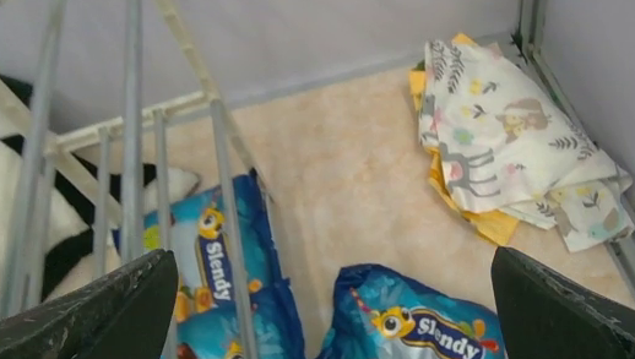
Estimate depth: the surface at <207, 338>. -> Its depth is about 51.3 cm.
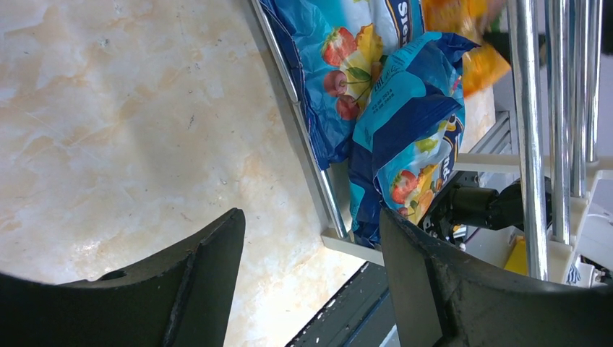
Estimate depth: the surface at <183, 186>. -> Its depth is about 22.7 cm.
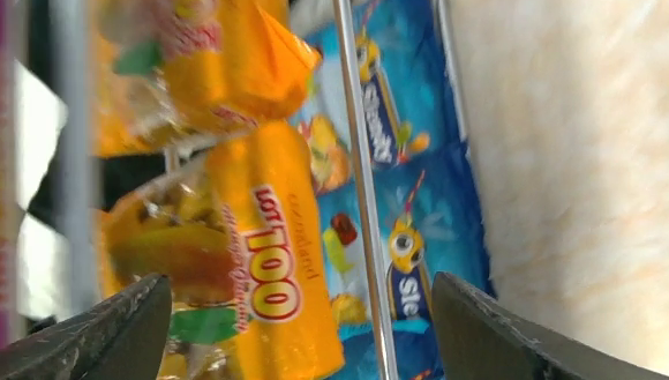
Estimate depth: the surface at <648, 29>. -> Its depth is about 37.3 cm.
